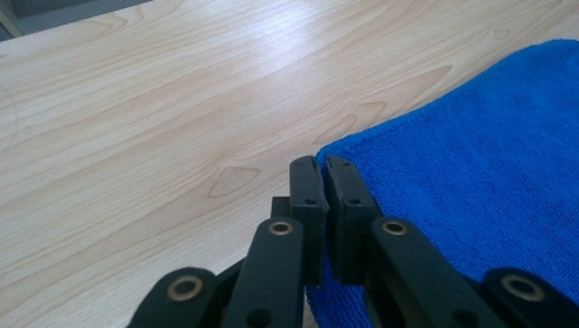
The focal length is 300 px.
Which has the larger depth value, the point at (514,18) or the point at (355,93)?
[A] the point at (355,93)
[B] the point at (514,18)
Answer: [B]
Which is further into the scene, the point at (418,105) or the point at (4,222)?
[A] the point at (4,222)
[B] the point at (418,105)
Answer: [B]
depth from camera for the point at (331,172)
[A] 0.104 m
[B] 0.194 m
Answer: [A]
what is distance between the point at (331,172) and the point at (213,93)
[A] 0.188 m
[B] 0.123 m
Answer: [B]
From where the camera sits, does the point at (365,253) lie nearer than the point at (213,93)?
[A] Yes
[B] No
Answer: [A]
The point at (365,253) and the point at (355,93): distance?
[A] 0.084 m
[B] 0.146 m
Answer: [B]
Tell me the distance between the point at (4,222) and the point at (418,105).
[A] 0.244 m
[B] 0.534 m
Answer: [A]
